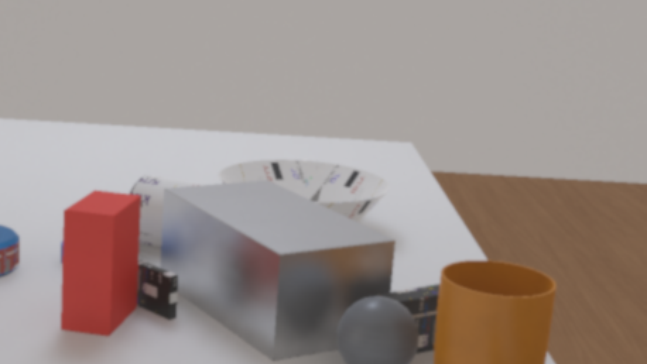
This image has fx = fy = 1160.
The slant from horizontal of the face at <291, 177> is 53 degrees.
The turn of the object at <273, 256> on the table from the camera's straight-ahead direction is 34 degrees.
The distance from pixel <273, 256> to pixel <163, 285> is 136 mm.
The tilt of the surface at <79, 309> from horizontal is 90 degrees.
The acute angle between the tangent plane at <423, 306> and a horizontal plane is 90 degrees.
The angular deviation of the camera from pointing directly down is 76 degrees.
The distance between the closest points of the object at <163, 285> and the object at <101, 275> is 5 mm.
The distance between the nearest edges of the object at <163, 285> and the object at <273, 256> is 31 mm.
